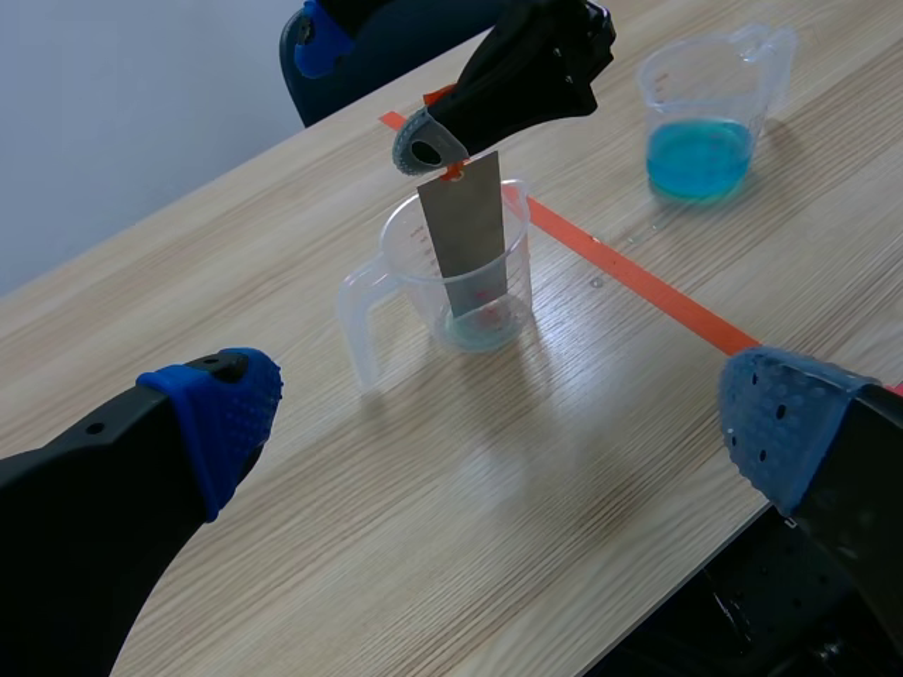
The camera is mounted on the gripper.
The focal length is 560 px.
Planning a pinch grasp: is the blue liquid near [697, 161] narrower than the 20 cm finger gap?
yes
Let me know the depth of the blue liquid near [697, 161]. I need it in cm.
The z-distance from the camera to the blue liquid near [697, 161] is 40.4 cm.
